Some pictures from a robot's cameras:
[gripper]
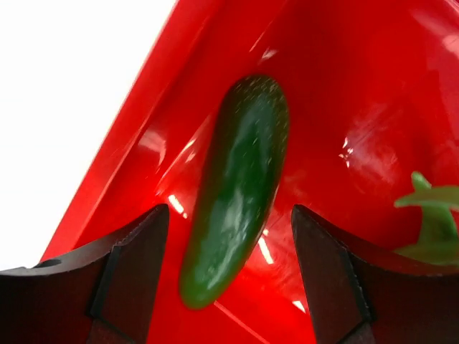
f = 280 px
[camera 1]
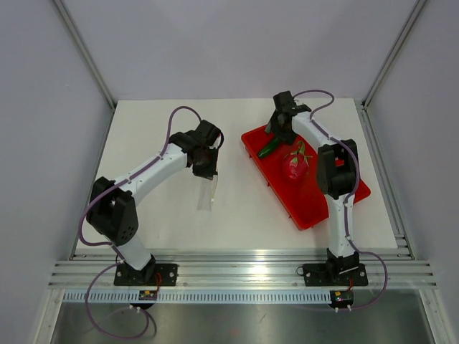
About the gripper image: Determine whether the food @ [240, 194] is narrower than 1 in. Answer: no
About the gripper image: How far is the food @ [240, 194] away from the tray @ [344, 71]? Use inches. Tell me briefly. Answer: Estimated: 3.4 in.
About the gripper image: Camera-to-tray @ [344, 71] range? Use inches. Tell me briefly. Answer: Somewhere near 5.9 in.
